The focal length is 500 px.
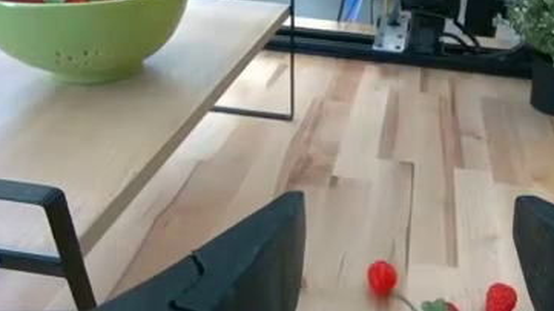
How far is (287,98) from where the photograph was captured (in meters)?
0.566

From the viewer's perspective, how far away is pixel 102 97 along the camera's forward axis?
369 mm

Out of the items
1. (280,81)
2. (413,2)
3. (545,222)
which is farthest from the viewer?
(413,2)

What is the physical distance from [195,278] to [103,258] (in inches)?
13.83

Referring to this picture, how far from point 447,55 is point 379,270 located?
0.410 m

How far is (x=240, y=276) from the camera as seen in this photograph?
0.232 feet

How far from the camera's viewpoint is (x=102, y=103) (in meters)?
0.361

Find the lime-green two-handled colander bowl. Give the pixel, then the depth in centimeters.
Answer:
(71,22), 31.8 centimeters

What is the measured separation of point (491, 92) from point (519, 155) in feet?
0.400

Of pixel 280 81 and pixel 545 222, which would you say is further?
pixel 280 81

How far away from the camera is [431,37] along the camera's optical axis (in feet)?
2.284

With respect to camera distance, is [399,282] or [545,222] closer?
[545,222]

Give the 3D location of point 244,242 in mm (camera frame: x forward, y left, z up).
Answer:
(83, 5, -14)

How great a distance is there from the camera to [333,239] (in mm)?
389

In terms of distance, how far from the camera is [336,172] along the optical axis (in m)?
0.451

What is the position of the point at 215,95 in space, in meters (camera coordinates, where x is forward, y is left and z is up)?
(0.379, 0.043, 0.044)

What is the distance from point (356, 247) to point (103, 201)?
7.39 inches

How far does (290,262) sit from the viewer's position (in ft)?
0.307
